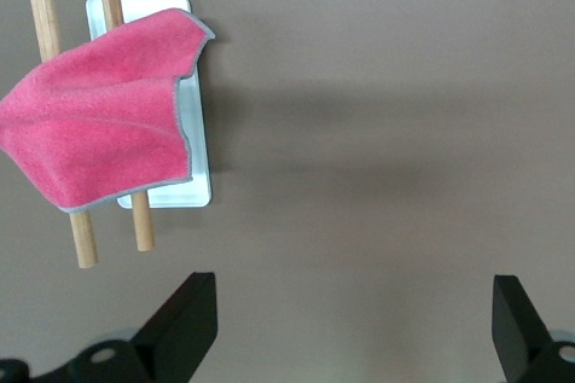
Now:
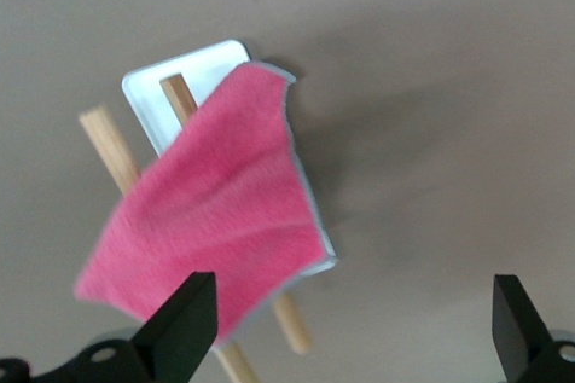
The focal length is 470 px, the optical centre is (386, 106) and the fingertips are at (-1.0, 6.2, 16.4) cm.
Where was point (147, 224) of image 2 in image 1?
[48, 87]
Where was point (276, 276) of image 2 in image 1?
[141, 175]
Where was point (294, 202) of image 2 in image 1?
[164, 113]
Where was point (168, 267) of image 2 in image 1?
[53, 126]
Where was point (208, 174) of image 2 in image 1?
[112, 74]
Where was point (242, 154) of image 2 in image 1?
[146, 71]
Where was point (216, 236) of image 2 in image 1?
[97, 115]
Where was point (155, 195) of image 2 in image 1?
[64, 70]
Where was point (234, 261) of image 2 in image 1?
[109, 147]
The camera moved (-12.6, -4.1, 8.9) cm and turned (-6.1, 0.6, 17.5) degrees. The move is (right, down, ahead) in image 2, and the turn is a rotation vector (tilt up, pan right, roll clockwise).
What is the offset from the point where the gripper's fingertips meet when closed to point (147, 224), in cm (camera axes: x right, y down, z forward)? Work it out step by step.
Match in image 1: (48, 87)
Lens distortion: small
Without the rotation = (48, 87) rotated by (6.1, -0.6, -17.5) degrees = (44, 141)
Disparity in x = 44 − 147 = -103 px
Pixels from centre = 44 − 386 = -342 px
Depth = (focal length × move right − pixels from centre × move ahead) ÷ disparity = (470 × (-12.6) − (-342) × 8.9) ÷ (-103) = (-5922 − (-3043.8)) ÷ (-103) = -2878.2 ÷ (-103) = 27.9 cm
Right of the camera ≈ -14.3 cm
Down from the camera ≈ 7.1 cm
Offset = (right, down, depth) − fingertips = (-14.3, 7.1, 27.9) − (-1.0, 6.2, 16.4) = (-13.3, 0.9, 11.5) cm
Between the fingers? no
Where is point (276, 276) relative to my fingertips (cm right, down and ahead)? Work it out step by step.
Match in image 1: (141, 175)
Lens distortion: small
Without the rotation = (141, 175) rotated by (6.1, -0.6, -17.5) degrees = (163, 196)
Disparity in x = 163 − 276 = -113 px
Pixels from centre = 163 − 386 = -223 px
Depth = (focal length × move right − pixels from centre × move ahead) ÷ disparity = (470 × (-12.6) − (-223) × 8.9) ÷ (-113) = (-5922 − (-1984.7)) ÷ (-113) = -3937.3 ÷ (-113) = 34.8 cm
Right of the camera ≈ -8.3 cm
Down from the camera ≈ 12.7 cm
Offset = (right, down, depth) − fingertips = (-8.3, 12.7, 34.8) − (-1.0, 6.2, 16.4) = (-7.3, 6.5, 18.4) cm
Between the fingers? no
